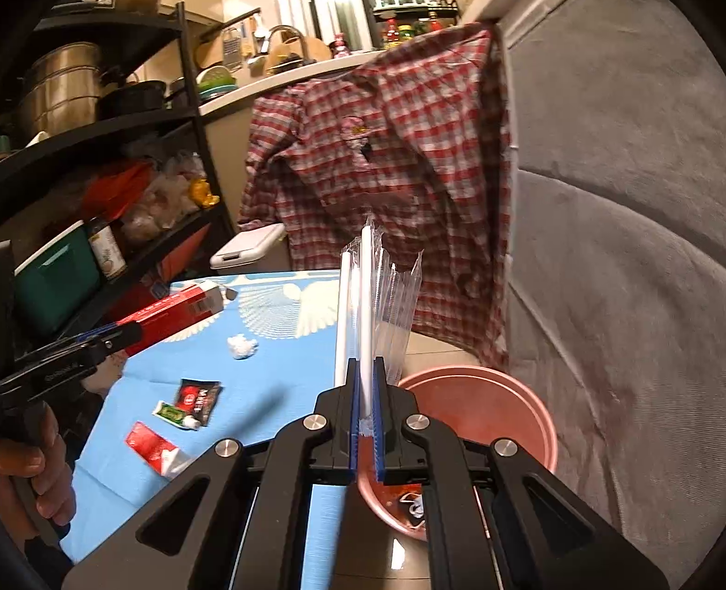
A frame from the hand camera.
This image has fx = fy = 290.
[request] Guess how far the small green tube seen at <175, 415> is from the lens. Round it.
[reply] 32 cm
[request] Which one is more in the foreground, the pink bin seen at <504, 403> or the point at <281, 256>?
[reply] the pink bin seen at <504, 403>
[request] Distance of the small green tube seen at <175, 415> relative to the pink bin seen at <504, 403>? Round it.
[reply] 48 cm
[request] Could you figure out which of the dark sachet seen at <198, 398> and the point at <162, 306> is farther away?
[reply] the dark sachet seen at <198, 398>
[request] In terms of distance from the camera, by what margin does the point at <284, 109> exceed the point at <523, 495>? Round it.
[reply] 65 cm
